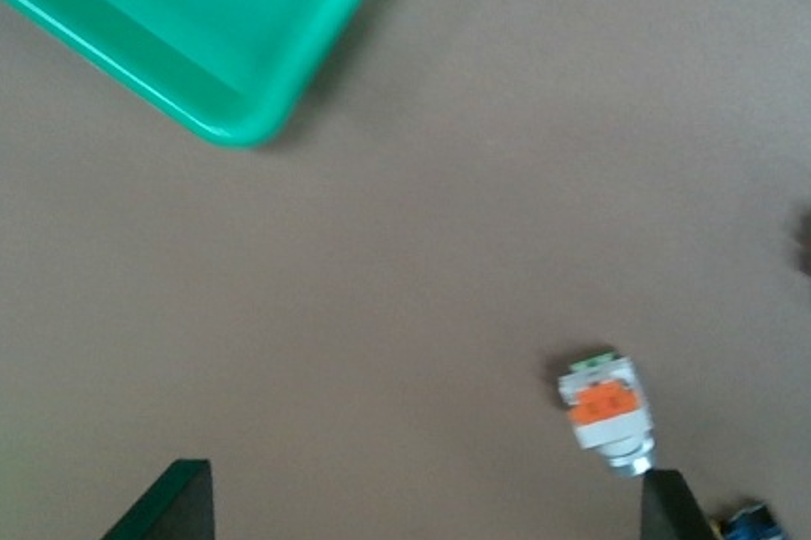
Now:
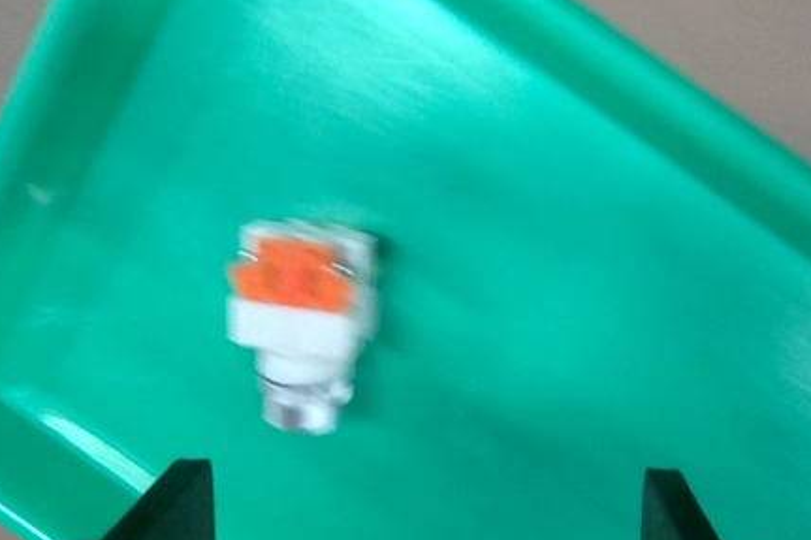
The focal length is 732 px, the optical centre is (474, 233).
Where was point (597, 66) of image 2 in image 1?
out of view
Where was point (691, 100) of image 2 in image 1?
out of view
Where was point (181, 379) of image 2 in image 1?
out of view
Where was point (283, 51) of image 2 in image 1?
out of view
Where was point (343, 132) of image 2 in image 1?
out of view
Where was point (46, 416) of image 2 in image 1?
out of view
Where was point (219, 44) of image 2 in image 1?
out of view
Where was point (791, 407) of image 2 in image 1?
out of view
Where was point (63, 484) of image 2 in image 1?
out of view
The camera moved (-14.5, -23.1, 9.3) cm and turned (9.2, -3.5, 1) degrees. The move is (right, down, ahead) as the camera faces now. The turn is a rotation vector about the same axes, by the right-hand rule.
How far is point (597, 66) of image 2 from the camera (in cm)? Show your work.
Same point in image 1: out of view, so can't triangulate
Estimated depth ≈ 19.8 cm
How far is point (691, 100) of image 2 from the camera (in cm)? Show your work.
Same point in image 1: out of view, so can't triangulate
Estimated depth ≈ 19.0 cm
